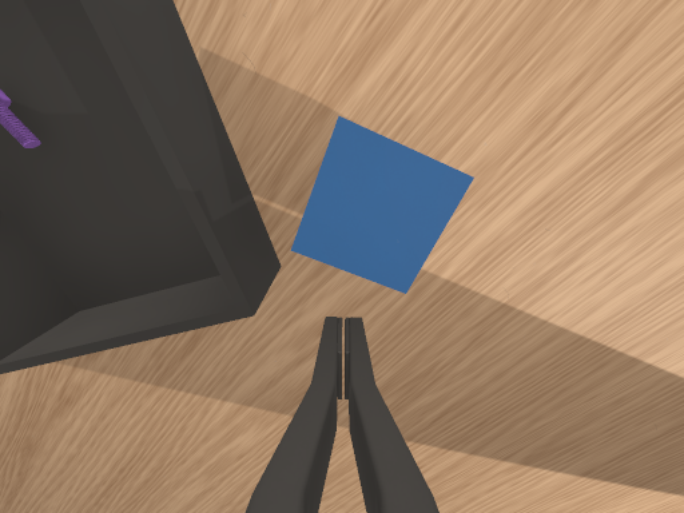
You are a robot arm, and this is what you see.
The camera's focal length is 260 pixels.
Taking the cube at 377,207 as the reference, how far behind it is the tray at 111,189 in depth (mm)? 40
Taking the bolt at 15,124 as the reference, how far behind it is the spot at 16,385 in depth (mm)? 73
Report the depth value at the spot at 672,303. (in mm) 144
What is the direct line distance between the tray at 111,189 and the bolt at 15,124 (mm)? 36
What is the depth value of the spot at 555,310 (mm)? 147
